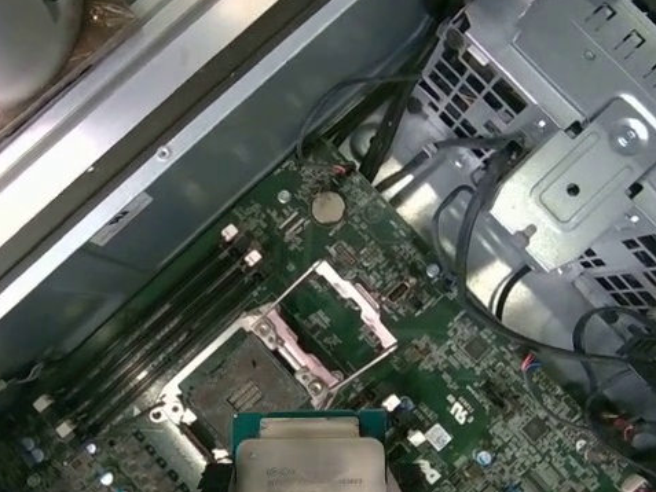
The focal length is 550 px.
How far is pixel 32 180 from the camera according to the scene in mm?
351

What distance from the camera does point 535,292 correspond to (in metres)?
0.35

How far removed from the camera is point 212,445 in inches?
12.31

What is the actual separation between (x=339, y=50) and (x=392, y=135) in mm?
105

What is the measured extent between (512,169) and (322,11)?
0.416ft

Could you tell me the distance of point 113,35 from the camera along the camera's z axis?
1.164 ft

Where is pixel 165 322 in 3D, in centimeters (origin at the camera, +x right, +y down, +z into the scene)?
(-9.8, 4.6, 32.1)

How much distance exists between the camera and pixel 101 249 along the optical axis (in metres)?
0.23

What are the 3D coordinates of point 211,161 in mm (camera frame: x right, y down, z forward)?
(-53, -38, 244)

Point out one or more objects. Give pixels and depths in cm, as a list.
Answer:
- cpu cover [359,303]: 33.0 cm

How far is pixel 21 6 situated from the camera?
30.3 cm

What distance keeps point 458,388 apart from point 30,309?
23.9cm

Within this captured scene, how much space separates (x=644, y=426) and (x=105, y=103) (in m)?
0.39

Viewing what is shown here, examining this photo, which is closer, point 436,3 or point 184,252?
point 436,3

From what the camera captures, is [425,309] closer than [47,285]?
No

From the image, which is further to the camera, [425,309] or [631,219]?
[425,309]

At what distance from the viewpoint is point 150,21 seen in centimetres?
37.0

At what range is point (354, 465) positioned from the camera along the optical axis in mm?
154
